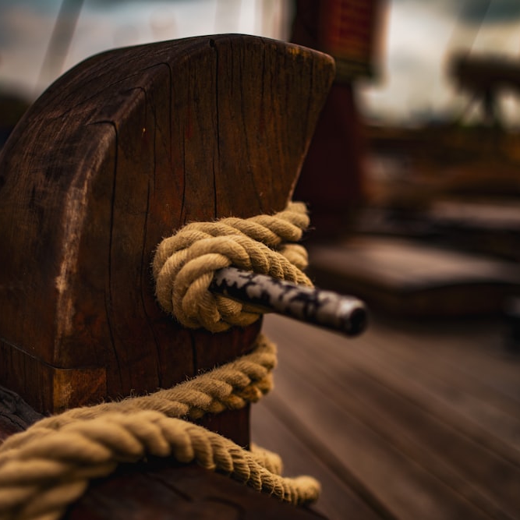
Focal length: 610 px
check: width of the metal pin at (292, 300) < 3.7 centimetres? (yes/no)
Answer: yes
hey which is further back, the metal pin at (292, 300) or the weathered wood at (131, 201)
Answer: the weathered wood
